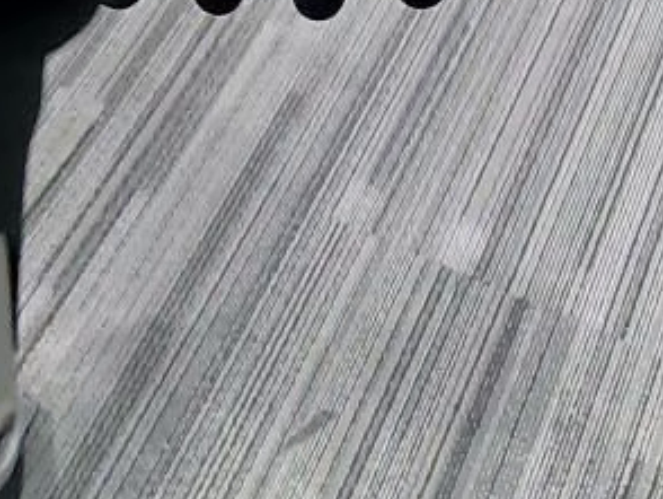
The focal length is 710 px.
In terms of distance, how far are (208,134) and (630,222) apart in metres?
0.411

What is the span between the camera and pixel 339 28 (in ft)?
2.509

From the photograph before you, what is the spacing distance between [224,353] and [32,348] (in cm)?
19.7

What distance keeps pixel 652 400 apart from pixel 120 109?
585 millimetres

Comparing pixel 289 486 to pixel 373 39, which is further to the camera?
pixel 373 39

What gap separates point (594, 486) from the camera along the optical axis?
57.6 cm

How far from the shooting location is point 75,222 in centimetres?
72.3

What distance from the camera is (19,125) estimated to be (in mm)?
70

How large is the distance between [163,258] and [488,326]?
0.311 m

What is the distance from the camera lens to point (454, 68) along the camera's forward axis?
72.4 centimetres

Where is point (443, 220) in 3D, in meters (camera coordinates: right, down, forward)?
(0.101, -0.028, 0.665)

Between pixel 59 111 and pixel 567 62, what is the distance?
552mm

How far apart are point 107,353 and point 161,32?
382 mm

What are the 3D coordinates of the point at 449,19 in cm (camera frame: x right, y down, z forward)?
(12.4, -24.4, 74.7)

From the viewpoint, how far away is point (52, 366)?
0.666 meters

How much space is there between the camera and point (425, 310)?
63.7 centimetres

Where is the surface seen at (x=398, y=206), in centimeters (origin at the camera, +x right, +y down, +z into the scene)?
(6.1, -4.1, 67.7)

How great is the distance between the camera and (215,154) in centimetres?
72.8

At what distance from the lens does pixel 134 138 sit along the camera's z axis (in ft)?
2.469
